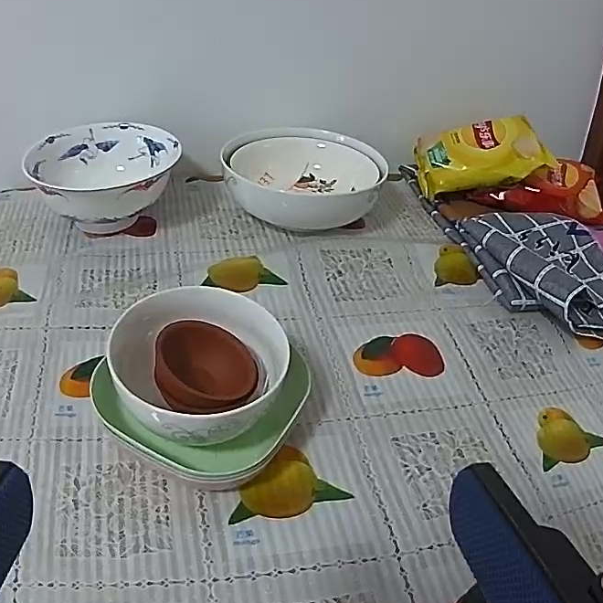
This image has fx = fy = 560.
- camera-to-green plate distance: 359 mm.
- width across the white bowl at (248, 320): 121 mm.
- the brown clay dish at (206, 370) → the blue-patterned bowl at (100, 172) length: 384 mm.
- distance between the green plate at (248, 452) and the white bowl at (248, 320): 100 mm.
